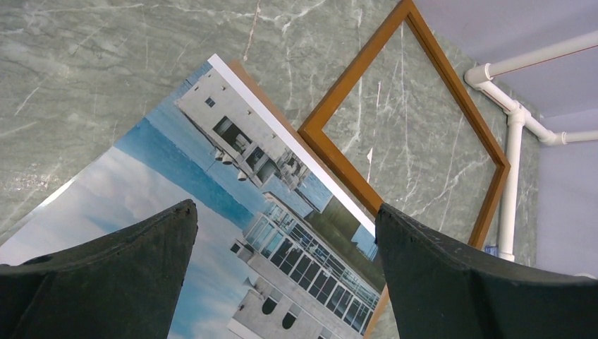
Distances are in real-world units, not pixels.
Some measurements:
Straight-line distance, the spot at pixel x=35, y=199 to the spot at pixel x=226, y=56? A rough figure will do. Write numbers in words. Two hundred thirty-six millimetres.
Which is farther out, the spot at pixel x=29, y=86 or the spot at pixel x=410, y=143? The spot at pixel x=410, y=143.
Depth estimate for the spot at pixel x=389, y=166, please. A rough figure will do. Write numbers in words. Four hundred ninety-three millimetres.
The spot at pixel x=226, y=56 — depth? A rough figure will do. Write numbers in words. Three hundred fifty-nine millimetres.
